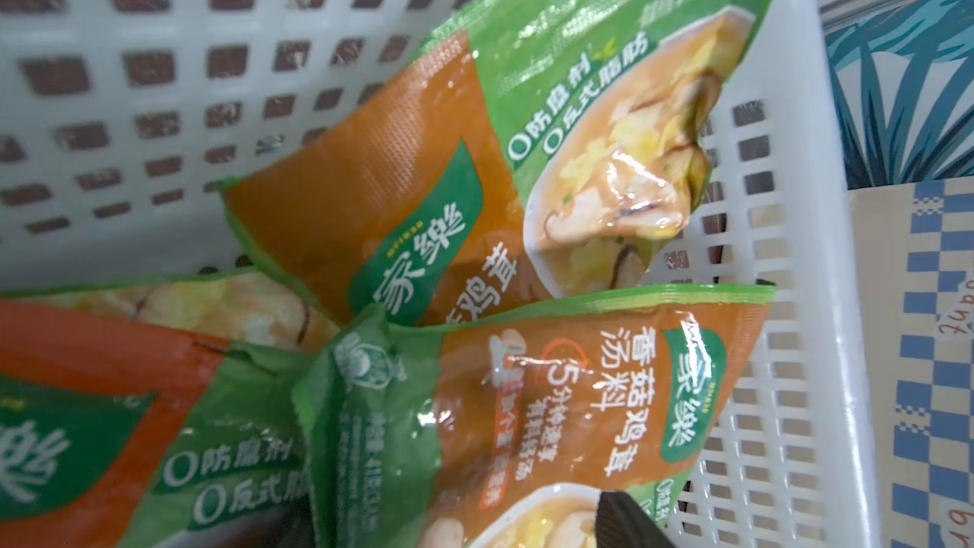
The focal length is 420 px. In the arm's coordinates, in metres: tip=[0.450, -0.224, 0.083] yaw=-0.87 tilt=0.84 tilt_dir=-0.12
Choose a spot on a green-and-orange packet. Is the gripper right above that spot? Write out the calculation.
Green-and-orange packet: pixel (84, 451)
Spot straight below the gripper: (457, 506)
Error right in the picture ~ -0.065 m
Error up in the picture ~ 0.019 m
Picture right, in the arm's axes = (cos(yaw), sin(yaw)) = (cos(-0.87), sin(-0.87)) = (0.645, -0.764)
Picture up, in the arm's axes = (-sin(yaw), cos(yaw)) = (0.764, 0.645)
Move = error right * picture right + error up * picture up = -0.065 * (0.645, -0.764) + 0.019 * (0.764, 0.645) = (-0.027, 0.062) m
Goal = tip + move = (0.450, -0.224) + (-0.027, 0.062) = (0.423, -0.162) m
Distance to move = sqrt((-0.027)**2 + 0.062**2) = 0.068 m
Lined up (within 0.02 m)? 0.068 >= 0.02, so no
